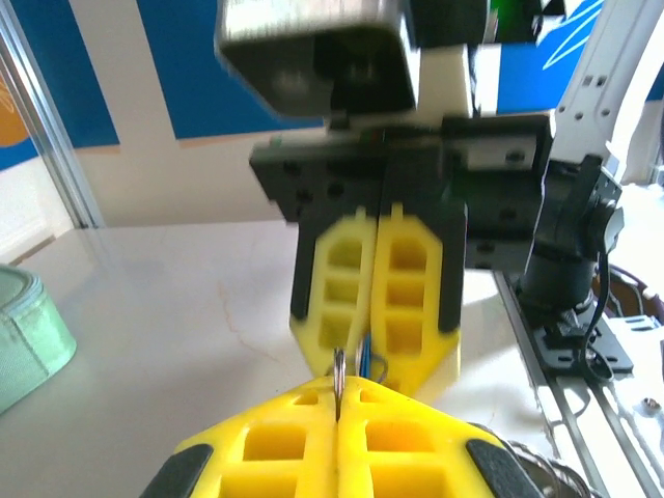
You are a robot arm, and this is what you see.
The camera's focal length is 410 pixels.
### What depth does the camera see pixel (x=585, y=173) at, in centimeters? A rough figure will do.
Approximately 31 cm

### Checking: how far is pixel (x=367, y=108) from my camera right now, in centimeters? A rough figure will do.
Approximately 11 cm

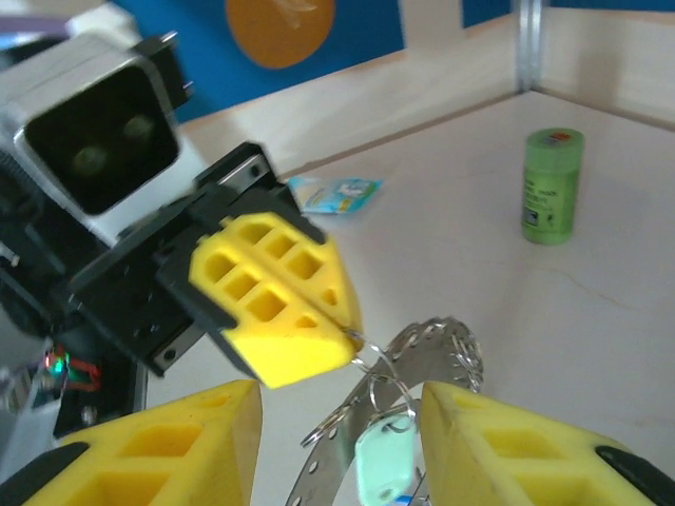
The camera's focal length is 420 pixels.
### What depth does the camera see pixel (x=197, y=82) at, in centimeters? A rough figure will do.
Approximately 62 cm

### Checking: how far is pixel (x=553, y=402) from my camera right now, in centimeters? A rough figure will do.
Approximately 30 cm

